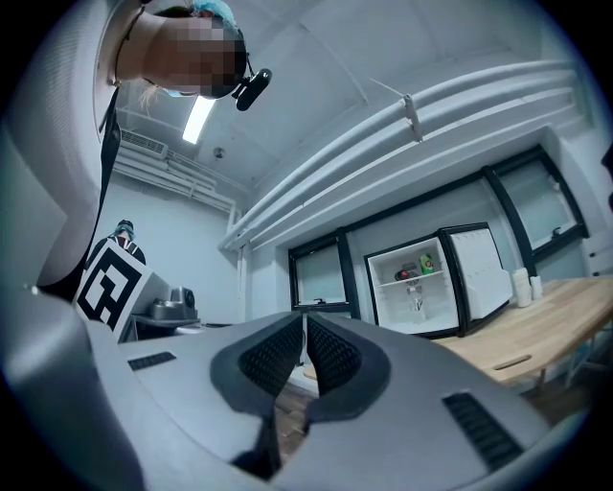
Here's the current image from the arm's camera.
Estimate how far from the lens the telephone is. I don't see the telephone anywhere in the frame.
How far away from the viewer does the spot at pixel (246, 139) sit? The camera is 1.84 m from the spot at pixel (246, 139).
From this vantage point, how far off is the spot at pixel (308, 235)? 1.81 m, roughly.
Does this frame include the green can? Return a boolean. True
